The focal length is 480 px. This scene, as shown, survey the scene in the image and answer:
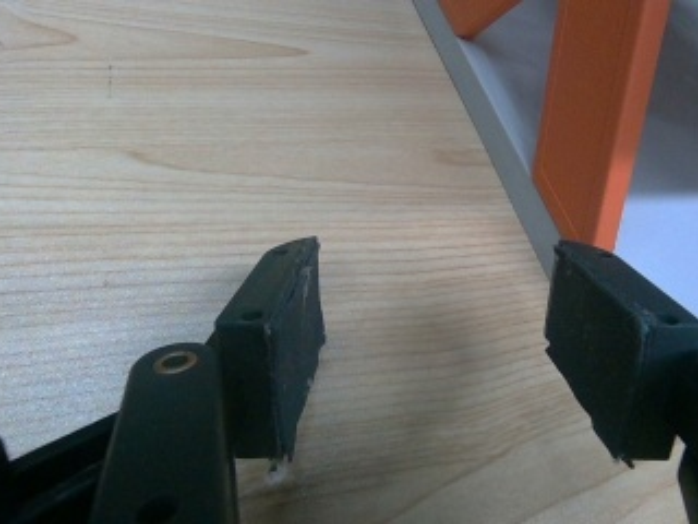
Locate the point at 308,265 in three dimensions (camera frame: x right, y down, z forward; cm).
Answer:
(-0.7, 0.1, 8.9)

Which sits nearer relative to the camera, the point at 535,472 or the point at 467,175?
the point at 535,472

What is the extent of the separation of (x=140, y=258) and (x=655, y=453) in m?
0.113

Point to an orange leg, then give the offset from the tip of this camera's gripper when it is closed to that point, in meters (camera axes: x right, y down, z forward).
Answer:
[596,121], offset (0.042, -0.043, 0.001)

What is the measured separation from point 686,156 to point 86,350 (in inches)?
8.23

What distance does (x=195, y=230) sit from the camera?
0.407 feet

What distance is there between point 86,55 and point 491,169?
13.2cm

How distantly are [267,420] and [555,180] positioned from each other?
10.4 cm

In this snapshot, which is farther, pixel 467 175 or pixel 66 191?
pixel 467 175

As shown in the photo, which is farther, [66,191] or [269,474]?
[66,191]

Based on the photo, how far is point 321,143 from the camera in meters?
0.149

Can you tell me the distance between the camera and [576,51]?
119 millimetres

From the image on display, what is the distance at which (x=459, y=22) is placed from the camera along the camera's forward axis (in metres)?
0.176

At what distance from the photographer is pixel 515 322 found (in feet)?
0.412

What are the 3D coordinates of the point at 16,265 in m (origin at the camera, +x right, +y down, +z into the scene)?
(-0.073, 0.001, 0.111)

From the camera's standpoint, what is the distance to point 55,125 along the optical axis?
5.30 inches

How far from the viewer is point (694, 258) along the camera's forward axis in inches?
5.65

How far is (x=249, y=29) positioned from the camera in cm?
17.5
